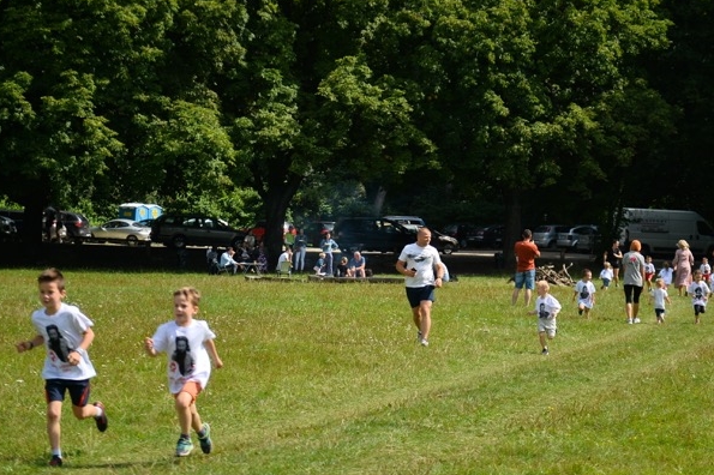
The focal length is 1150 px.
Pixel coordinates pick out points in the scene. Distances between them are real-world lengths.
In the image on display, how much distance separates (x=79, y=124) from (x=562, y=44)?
18957 millimetres

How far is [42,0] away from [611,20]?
22.2 m

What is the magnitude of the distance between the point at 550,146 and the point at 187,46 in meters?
14.7

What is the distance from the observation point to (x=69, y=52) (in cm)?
4008

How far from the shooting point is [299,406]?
15.8 m

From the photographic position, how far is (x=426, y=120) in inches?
1761

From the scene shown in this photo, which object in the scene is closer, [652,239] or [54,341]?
[54,341]

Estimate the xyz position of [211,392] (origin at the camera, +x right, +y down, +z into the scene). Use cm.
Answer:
(-204, 219, 1643)

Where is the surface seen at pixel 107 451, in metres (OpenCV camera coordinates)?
(-2.71, 2.33, 12.74)

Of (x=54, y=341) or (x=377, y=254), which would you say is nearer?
(x=54, y=341)

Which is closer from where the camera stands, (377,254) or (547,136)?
(547,136)

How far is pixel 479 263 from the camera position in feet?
178

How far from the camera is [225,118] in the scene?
4354cm

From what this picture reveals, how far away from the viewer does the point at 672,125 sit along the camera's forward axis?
46.0 m

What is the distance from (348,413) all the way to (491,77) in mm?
30681

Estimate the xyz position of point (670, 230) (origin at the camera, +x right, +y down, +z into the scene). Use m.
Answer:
(15.58, -0.33, 56.55)

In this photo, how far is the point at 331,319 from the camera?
2507cm

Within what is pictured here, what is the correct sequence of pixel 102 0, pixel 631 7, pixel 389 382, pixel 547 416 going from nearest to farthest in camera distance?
pixel 547 416
pixel 389 382
pixel 102 0
pixel 631 7

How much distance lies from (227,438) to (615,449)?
4.49 metres

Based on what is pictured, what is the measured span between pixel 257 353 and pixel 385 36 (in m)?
26.4

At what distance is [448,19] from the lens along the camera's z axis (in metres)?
43.4

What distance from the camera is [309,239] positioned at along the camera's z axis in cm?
7044

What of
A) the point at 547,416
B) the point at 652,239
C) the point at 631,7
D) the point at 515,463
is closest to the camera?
the point at 515,463
